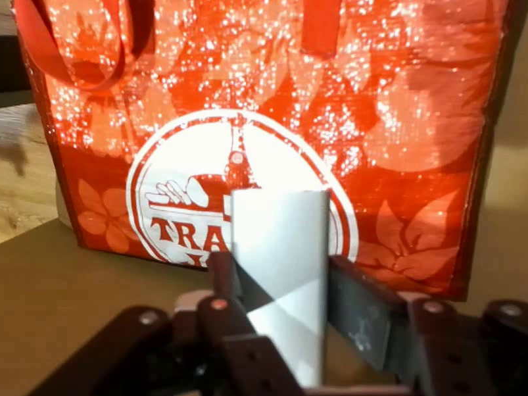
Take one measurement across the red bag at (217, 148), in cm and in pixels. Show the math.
Real size ≈ 28.4 cm
Edges: (51, 148), (486, 148)
Size in pixels = 486 - 51 = 435 px
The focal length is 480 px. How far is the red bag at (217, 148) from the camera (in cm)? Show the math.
Distance from the camera = focal length · real size / size in pixels = 480 · 28.4 / 435 = 31.3 cm
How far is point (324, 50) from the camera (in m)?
0.250
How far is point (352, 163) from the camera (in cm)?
26.9
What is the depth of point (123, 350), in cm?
10.6
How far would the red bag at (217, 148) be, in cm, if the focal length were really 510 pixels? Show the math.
Distance from the camera = focal length · real size / size in pixels = 510 · 28.4 / 435 = 33.3 cm
